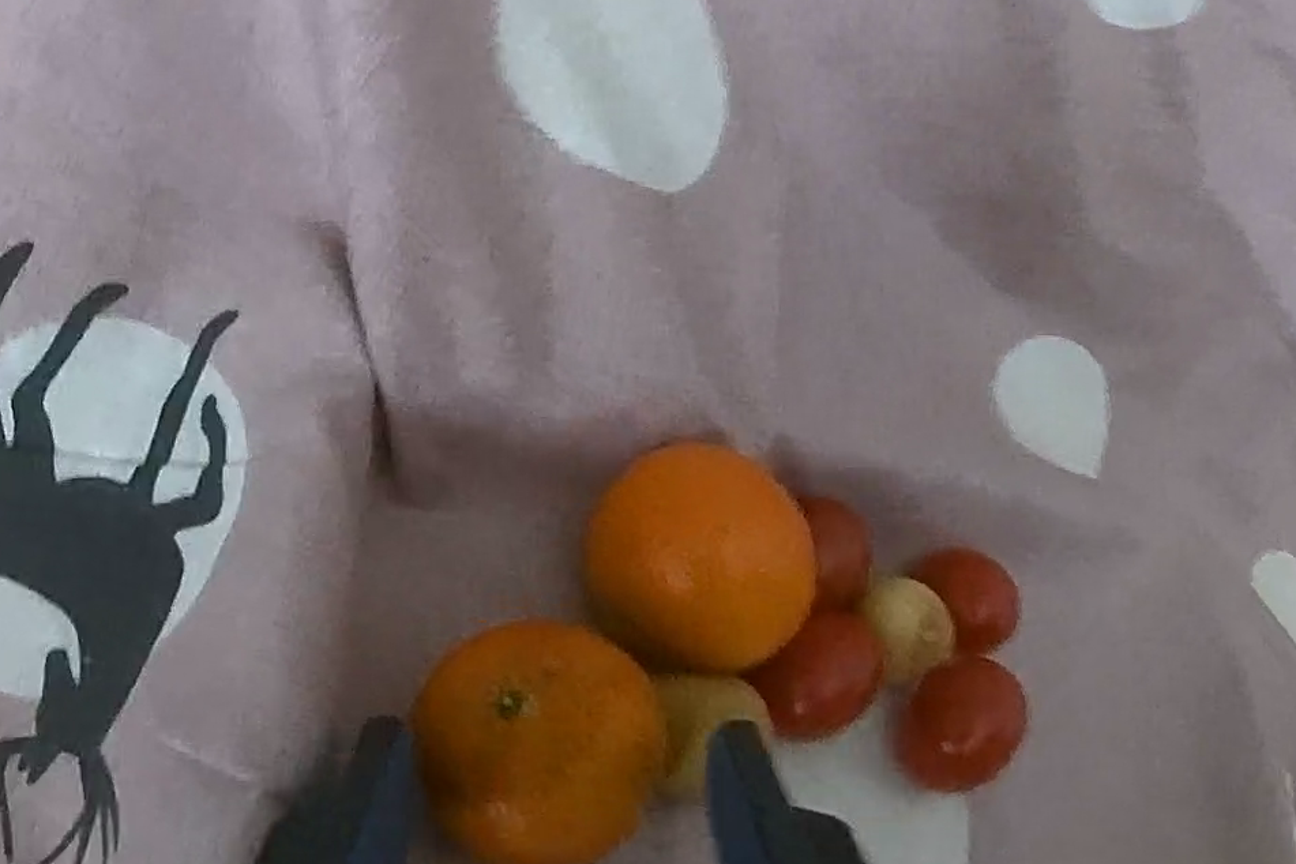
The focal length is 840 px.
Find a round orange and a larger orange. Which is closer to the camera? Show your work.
Round orange: pixel (540, 727), depth ≈ 12.0 cm
Larger orange: pixel (698, 555), depth ≈ 14.3 cm
Depths: 12.0 < 14.3
Closer: round orange
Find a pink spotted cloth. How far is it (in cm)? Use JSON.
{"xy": [926, 75], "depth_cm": 18.8}
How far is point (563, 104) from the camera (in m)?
0.155
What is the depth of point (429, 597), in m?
0.158
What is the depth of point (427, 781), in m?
0.125
